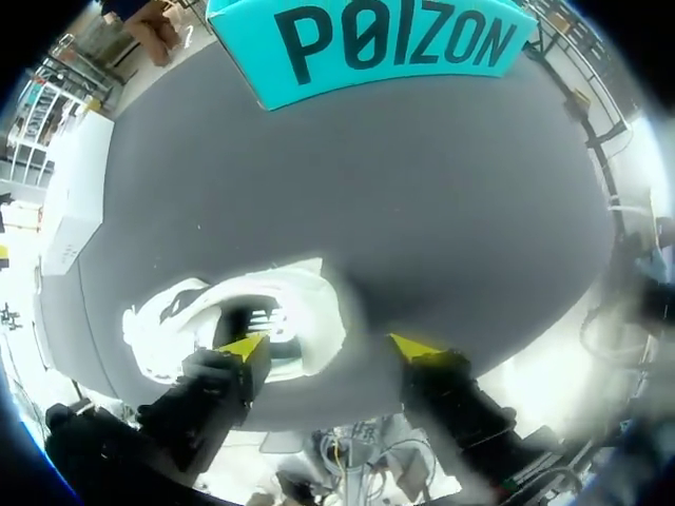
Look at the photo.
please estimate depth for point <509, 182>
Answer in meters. About 0.200 m from the camera.
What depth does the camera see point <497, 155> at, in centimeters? Maybe 20.2 cm.
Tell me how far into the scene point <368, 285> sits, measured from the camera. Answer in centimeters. Estimated at 21.5 cm.
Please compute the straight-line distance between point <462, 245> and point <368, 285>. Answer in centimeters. It comes to 11.0 cm.
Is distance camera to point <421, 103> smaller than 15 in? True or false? True.
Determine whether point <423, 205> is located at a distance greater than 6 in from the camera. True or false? True.
